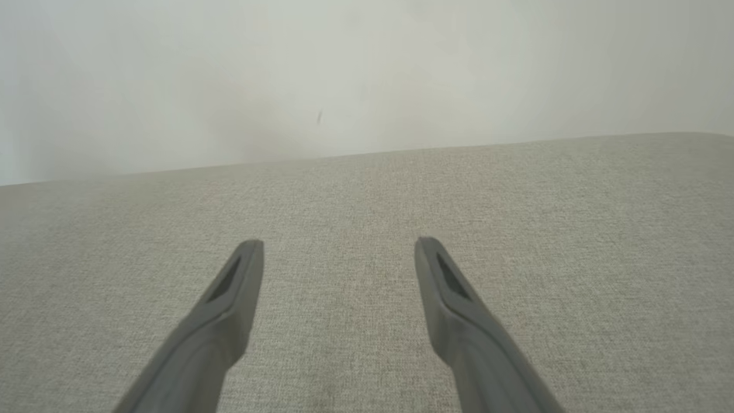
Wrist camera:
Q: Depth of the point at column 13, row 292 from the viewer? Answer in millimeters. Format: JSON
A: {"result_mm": 241}
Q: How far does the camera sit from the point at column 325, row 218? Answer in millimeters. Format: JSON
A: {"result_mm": 282}
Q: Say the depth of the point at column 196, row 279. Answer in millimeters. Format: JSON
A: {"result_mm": 233}
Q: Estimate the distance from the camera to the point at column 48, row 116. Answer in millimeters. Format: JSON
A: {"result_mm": 584}
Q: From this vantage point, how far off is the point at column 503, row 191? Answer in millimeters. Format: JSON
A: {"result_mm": 295}
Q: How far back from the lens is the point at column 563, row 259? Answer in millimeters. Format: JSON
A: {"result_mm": 219}
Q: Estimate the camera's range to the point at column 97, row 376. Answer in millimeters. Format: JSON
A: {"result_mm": 178}
